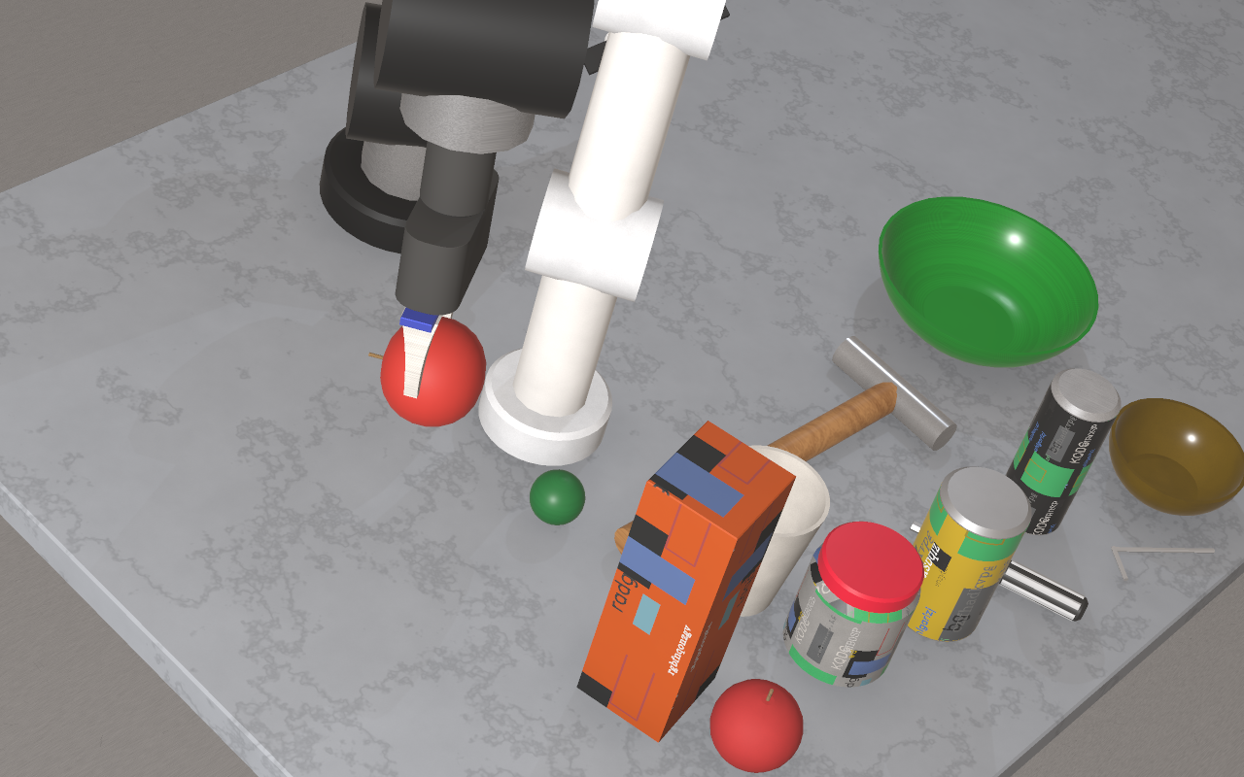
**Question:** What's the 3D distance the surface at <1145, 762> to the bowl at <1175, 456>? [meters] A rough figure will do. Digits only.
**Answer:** 1.0

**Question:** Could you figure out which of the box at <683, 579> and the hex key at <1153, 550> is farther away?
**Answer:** hex key

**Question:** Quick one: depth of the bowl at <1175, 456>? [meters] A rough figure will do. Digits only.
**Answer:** 1.9

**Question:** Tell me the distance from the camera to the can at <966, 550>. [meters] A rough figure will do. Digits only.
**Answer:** 1.7

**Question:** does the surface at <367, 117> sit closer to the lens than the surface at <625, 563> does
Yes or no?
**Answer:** no

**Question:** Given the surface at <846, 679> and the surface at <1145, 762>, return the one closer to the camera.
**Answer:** surface at <846, 679>

